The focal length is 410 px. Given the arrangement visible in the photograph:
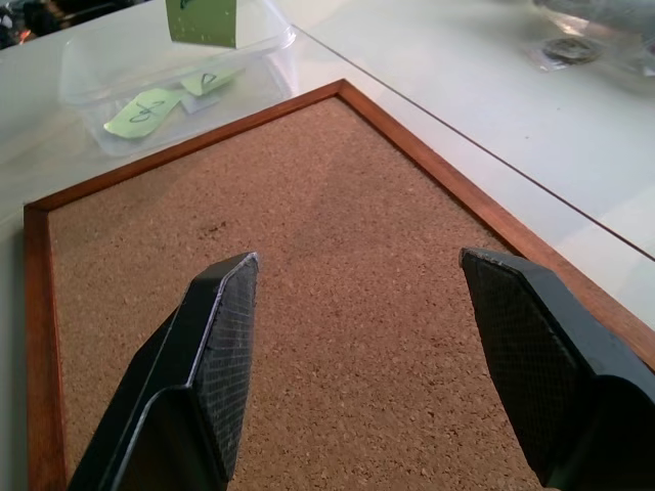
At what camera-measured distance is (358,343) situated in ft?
0.71

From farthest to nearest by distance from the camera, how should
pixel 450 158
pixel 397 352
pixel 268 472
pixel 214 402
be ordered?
pixel 450 158
pixel 397 352
pixel 268 472
pixel 214 402

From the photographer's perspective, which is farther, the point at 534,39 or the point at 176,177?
the point at 534,39

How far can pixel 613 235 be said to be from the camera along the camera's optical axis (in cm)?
25.1

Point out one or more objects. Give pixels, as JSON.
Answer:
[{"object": "clear box", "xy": [257, 51]}]

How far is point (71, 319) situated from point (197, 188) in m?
0.13

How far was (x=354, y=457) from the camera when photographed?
0.18 metres

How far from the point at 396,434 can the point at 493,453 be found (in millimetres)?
42

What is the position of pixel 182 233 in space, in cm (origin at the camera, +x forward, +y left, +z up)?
(28.4, 9.9, 0.8)

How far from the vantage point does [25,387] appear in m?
0.23

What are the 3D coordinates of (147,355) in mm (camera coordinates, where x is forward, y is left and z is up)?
(64, 28, -18)

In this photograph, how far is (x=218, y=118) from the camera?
1.245 feet

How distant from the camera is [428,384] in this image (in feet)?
0.65

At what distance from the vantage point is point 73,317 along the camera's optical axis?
249 millimetres

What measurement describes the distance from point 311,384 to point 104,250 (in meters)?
0.18

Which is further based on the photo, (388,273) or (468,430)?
(388,273)

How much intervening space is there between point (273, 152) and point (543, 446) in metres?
0.30

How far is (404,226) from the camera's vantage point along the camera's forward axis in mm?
264
